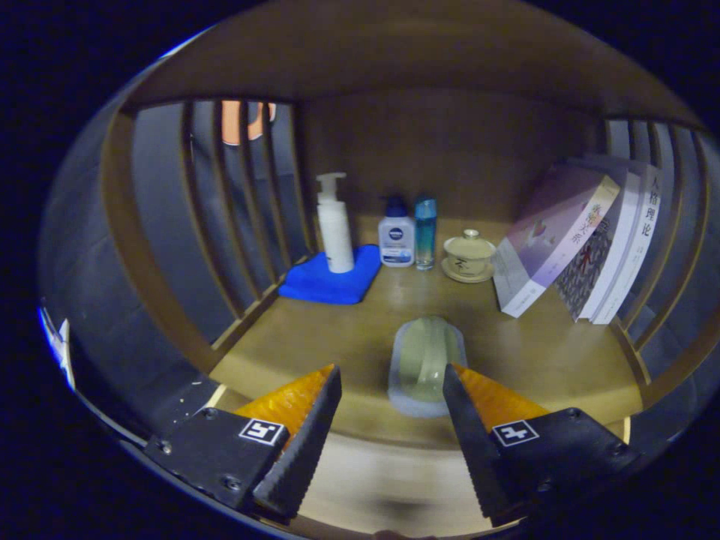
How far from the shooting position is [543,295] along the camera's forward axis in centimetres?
27.9

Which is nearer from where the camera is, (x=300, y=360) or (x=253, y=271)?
(x=300, y=360)

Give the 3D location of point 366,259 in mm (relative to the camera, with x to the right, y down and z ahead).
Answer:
(11, -21, 412)

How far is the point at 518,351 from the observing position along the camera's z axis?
8.18 inches

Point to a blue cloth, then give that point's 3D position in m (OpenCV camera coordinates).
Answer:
(325, 283), at (-0.051, 0.023, 0.348)

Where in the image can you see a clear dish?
(426, 366)

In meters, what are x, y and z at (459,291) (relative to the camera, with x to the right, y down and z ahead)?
(0.141, 0.035, 0.324)

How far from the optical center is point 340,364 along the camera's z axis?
238 millimetres

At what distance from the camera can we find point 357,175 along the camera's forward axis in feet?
1.241

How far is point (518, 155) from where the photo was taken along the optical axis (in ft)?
0.875

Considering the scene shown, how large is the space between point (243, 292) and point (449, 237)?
1.113 feet

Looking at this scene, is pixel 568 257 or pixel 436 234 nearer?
pixel 568 257

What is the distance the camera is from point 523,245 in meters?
0.276

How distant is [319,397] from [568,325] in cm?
30.5

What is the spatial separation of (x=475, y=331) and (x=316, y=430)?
0.227 meters

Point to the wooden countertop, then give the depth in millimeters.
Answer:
(554, 352), 188 millimeters

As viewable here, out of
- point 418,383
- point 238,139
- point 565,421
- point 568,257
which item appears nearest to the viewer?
point 565,421

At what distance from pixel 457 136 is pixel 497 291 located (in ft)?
0.892

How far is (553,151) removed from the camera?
0.768ft

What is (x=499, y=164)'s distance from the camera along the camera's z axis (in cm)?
28.8
